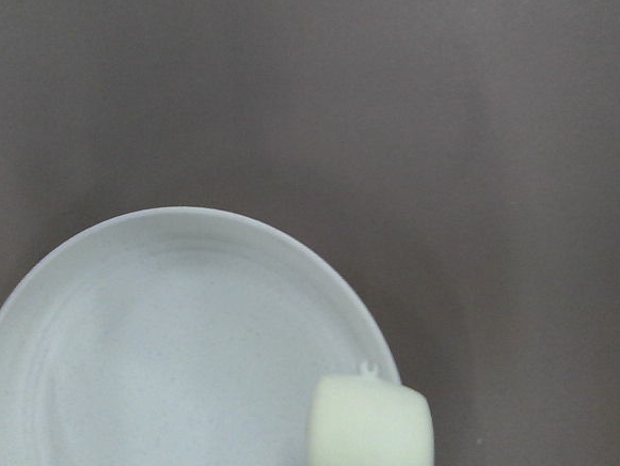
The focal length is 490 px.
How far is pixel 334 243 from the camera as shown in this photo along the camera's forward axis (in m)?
0.238

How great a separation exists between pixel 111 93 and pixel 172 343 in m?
0.133

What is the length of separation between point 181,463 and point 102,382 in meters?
0.055

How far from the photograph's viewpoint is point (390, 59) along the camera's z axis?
23.9 cm

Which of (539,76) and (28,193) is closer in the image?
(539,76)

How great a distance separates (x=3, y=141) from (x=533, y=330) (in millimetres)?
284

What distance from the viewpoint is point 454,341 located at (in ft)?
0.747

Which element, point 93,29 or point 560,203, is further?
point 93,29

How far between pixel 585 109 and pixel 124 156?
0.738ft

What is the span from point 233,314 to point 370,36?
0.495 feet

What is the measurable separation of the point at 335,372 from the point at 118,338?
0.108 m

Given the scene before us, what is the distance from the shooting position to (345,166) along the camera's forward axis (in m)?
0.239

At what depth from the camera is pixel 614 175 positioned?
0.223m

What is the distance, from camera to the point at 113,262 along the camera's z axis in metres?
0.238

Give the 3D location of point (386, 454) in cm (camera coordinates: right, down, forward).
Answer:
(2.5, 7.3, 16.3)

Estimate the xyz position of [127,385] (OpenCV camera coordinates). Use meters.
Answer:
(-0.089, 0.074, 0.242)

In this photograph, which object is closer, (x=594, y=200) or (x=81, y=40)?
(x=594, y=200)

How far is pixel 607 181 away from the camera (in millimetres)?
223

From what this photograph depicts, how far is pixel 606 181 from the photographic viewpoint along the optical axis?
8.77 inches

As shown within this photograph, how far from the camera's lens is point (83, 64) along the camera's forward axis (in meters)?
0.262

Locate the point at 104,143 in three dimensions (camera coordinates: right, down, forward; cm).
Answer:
(-10.7, -4.6, 25.7)
